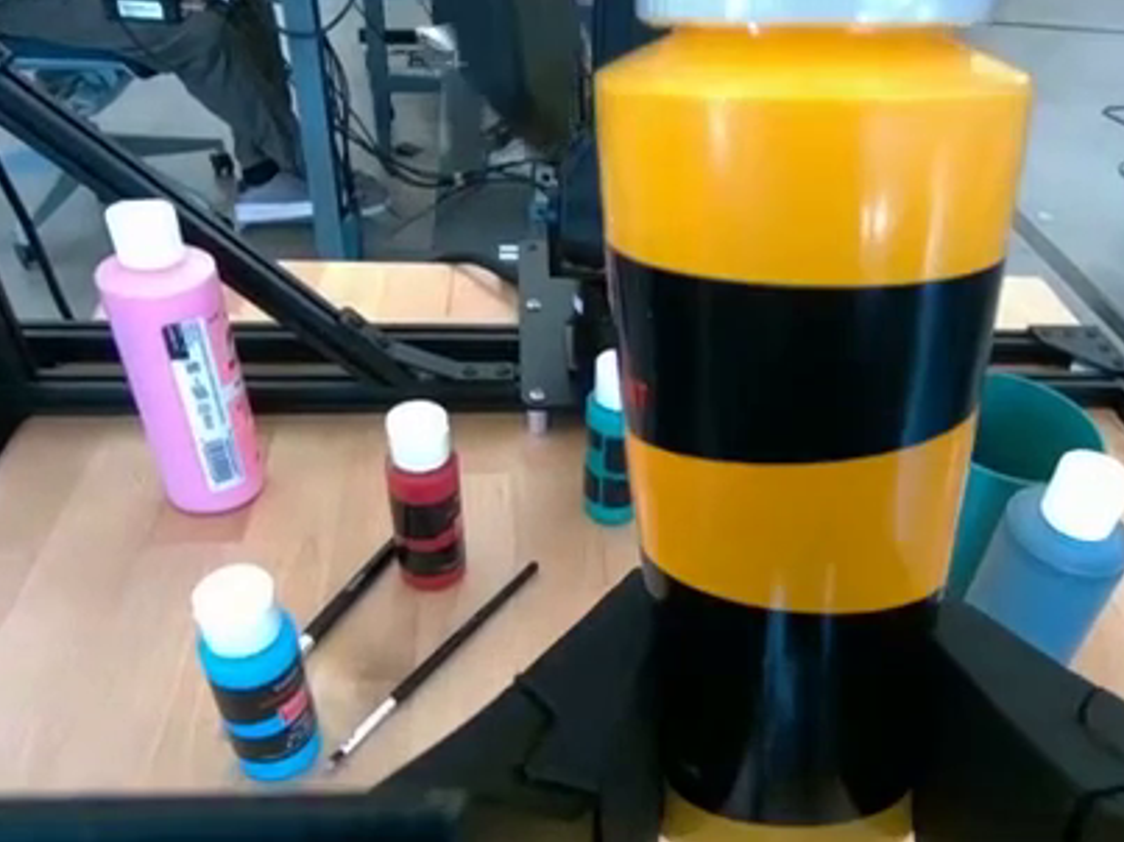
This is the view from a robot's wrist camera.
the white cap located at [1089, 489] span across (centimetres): 2.9
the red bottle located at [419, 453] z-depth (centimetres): 41.0
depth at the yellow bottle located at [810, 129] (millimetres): 62
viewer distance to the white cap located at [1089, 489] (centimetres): 33.0
